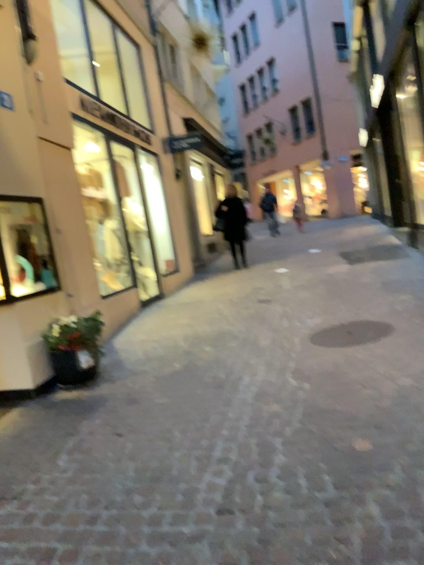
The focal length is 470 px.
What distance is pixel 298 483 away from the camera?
2176mm

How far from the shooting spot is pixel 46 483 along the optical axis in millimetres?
2578

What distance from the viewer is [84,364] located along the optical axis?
4027 mm

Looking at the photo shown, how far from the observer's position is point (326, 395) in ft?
9.92

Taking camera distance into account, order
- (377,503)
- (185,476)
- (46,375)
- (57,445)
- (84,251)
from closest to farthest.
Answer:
(377,503) < (185,476) < (57,445) < (46,375) < (84,251)

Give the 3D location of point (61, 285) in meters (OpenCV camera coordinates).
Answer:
(-1.46, 0.08, 4.63)

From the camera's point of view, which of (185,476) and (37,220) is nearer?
(185,476)

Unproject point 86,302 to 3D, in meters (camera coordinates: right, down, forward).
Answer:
(-1.29, 0.27, 4.89)

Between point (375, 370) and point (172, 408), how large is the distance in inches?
55.9

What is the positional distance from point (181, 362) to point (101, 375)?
2.34 ft

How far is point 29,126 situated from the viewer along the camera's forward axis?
4363mm

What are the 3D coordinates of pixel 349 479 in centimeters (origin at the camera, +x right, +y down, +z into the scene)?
(62, 91, 212)

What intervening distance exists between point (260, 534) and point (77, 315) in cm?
293

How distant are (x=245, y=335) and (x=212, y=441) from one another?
2.11 m

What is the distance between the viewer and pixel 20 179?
4.27 meters

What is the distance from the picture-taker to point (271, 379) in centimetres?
350

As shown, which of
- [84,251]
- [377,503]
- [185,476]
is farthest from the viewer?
[84,251]

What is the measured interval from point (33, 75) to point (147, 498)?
394cm

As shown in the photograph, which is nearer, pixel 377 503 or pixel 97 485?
pixel 377 503

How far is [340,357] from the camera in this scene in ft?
11.9

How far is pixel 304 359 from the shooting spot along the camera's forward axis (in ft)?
12.4

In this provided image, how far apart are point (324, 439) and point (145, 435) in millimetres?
1109
